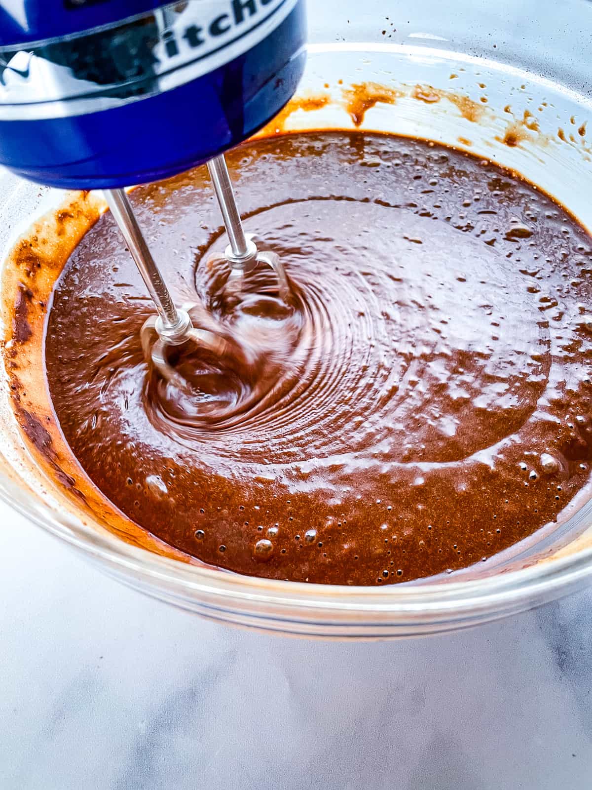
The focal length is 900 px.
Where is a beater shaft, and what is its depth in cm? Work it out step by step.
Location: (148, 268)
Edge pixels: (112, 189), (181, 341)
Apparent size = √((181 - 112)² + (341 - 189)²) = 167 px
Actual size ≈ 6.5 cm
Distance from the camera = focal length × actual size / apparent size = 900 × 6.5 / 167 = 35.0 cm
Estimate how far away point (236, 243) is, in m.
0.431
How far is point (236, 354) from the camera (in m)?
0.416
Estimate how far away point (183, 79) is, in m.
0.264
